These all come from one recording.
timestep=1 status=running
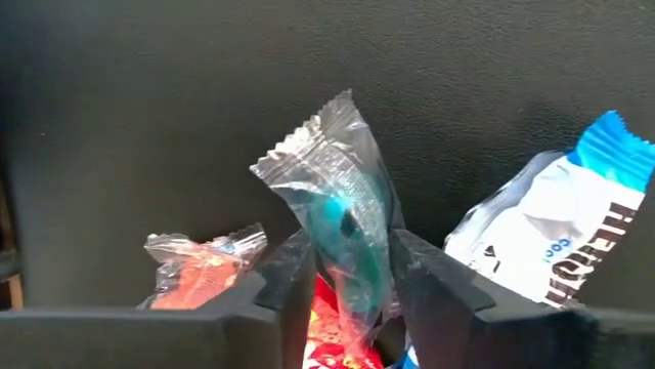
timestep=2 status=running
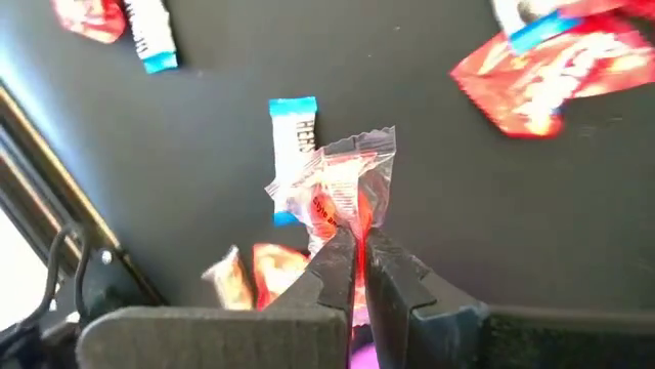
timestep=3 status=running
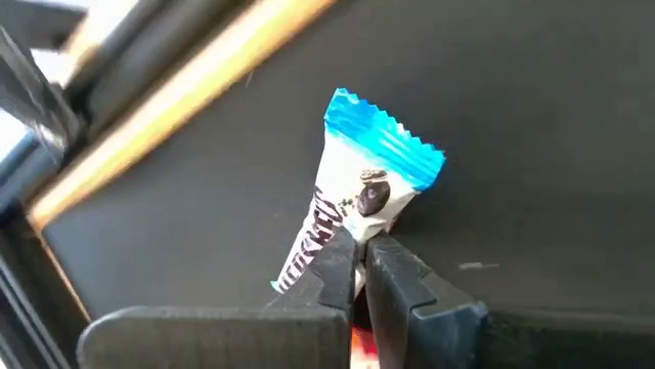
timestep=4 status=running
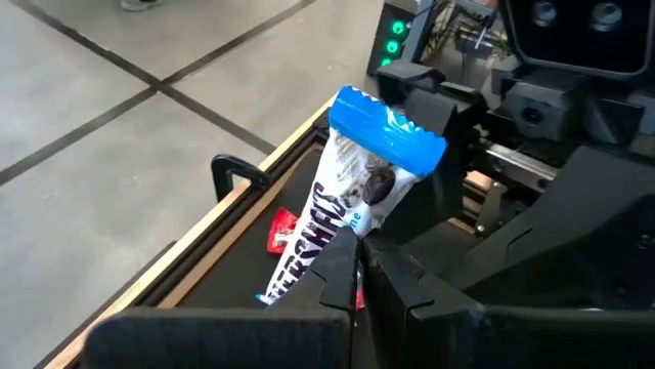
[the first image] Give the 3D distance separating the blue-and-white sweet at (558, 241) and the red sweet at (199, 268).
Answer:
10.4 cm
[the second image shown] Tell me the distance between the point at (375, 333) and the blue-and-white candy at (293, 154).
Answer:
17.6 cm
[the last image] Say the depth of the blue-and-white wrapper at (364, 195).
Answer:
9.9 cm
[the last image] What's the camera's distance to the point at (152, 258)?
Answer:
131.5 cm
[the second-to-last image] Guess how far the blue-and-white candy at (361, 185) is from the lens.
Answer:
9.6 cm
